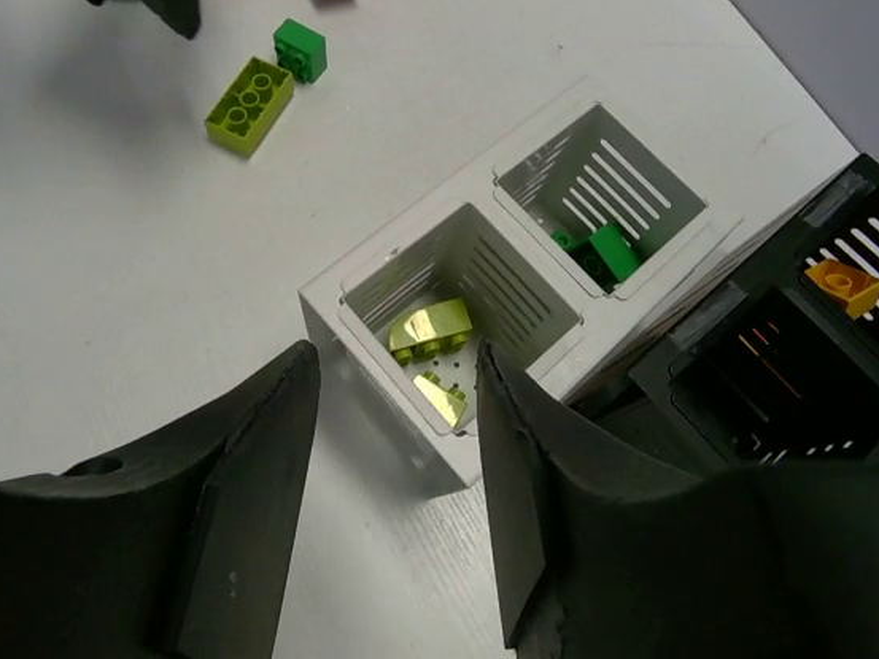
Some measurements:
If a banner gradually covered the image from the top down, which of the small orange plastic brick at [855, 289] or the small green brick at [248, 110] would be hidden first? The small green brick.
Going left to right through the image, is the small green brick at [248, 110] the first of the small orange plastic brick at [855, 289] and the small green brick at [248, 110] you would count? Yes.
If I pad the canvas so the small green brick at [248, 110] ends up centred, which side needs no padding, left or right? Right.
